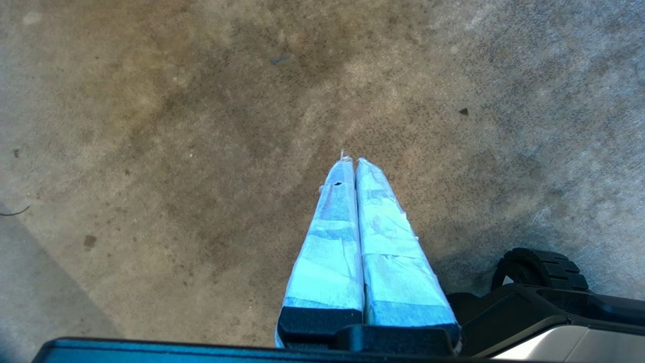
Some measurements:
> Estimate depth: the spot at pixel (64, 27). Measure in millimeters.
482 millimeters.
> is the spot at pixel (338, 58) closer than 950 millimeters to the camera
Yes.
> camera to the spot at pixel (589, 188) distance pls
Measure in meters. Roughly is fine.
0.52 meters.
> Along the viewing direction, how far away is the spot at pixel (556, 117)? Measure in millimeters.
502 millimeters.
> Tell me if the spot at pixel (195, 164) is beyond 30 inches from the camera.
No.
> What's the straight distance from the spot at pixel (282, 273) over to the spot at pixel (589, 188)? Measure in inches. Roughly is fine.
21 inches.
